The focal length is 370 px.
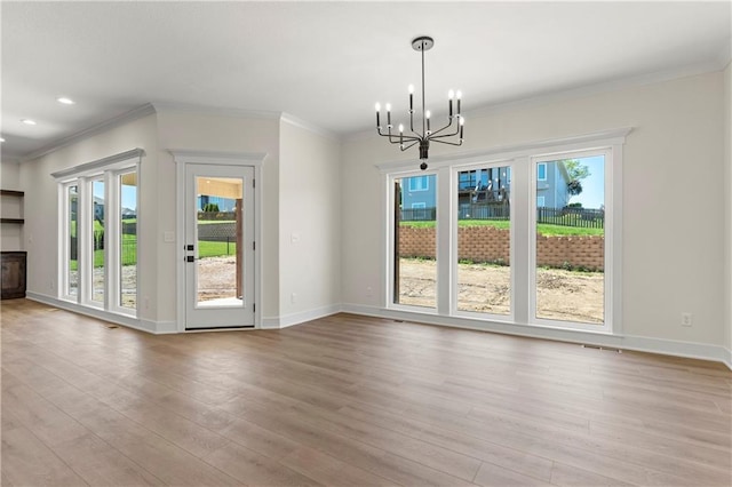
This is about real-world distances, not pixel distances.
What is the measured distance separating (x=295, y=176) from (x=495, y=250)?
301 centimetres

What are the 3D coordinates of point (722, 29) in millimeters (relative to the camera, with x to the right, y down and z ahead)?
(2936, -1767, 3014)

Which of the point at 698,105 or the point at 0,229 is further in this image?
the point at 0,229

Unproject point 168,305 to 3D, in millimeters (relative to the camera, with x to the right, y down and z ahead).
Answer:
(-2575, 814, 4773)

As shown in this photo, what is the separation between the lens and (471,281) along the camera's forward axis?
16.9 ft

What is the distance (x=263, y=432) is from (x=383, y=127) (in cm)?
433

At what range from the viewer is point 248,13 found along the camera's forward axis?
9.07ft

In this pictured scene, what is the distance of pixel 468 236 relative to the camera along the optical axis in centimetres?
516

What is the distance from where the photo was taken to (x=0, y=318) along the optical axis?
5613mm

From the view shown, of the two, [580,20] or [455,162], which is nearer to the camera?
[580,20]

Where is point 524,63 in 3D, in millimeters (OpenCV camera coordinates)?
(1558, -1772, 3598)

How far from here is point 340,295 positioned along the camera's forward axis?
20.4 ft

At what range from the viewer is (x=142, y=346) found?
411 cm

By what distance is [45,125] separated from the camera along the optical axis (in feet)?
18.1

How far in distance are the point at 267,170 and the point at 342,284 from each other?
2286 mm

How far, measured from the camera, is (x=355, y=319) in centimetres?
560

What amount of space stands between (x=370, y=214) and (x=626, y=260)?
3447 millimetres

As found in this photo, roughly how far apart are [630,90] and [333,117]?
141 inches

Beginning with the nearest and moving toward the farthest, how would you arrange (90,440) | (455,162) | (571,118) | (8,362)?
(90,440), (8,362), (571,118), (455,162)

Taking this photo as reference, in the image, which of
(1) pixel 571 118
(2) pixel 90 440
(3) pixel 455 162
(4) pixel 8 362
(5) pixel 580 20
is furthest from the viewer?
(3) pixel 455 162

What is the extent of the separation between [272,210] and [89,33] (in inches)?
103

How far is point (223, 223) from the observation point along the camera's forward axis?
5.01 metres

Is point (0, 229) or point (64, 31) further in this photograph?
point (0, 229)
